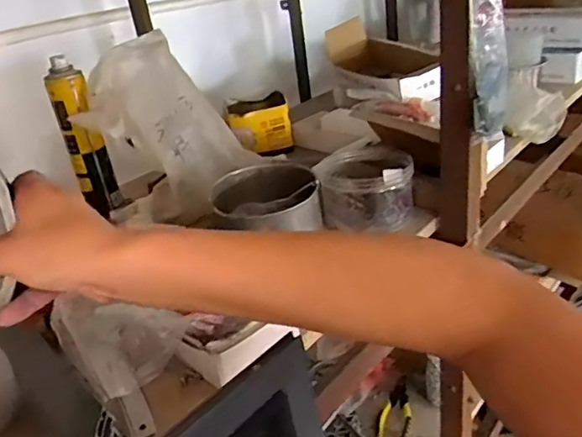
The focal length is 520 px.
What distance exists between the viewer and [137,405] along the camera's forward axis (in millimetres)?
437

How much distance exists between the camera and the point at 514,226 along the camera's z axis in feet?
3.884

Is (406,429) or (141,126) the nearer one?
(141,126)

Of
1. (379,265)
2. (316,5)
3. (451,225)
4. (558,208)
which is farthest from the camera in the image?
(316,5)

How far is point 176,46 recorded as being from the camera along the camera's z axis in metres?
1.253

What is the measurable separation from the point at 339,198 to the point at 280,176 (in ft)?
0.258

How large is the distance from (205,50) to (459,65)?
844mm

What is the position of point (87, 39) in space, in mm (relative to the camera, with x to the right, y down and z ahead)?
(-363, -320, 933)

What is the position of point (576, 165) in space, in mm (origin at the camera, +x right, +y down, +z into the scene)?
(567, -106, 1038)

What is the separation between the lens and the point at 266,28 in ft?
4.281

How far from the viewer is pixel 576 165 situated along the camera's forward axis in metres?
1.038

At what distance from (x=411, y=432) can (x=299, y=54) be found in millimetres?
853

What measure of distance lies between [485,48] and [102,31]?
0.758m

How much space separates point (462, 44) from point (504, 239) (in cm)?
80.7

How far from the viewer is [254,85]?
4.200ft

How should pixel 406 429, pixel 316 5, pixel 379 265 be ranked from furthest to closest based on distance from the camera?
pixel 316 5 > pixel 406 429 > pixel 379 265

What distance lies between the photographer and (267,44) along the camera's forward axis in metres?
1.324

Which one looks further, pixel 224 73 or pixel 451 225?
pixel 224 73

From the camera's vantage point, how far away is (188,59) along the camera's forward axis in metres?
1.267

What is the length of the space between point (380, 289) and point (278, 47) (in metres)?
1.122

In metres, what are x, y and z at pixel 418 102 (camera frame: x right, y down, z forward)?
(0.212, -0.191, 0.866)

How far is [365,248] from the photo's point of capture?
11.76 inches

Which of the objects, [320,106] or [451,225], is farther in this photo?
[320,106]
